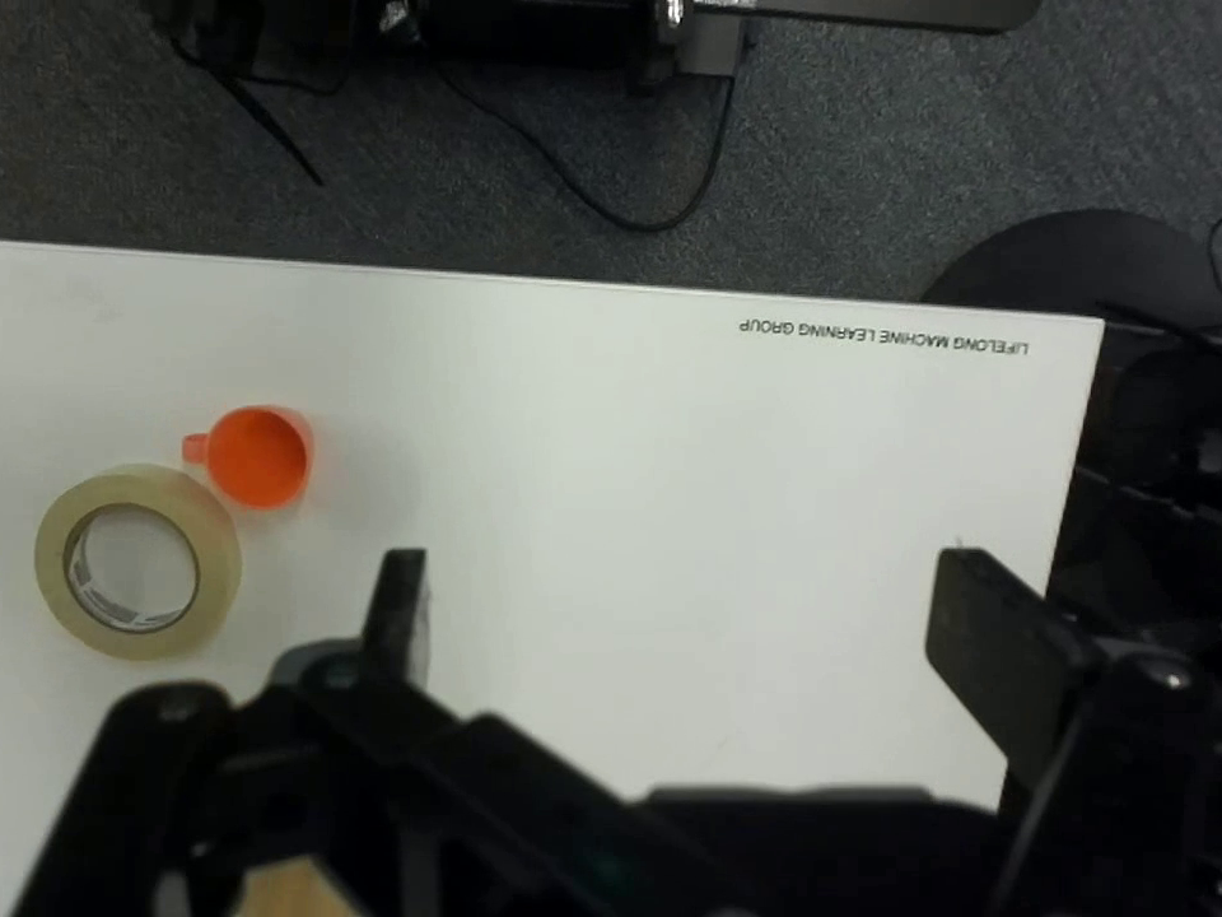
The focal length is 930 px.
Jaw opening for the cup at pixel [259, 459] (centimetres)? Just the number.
7.7
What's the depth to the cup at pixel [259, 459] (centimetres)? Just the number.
53.6
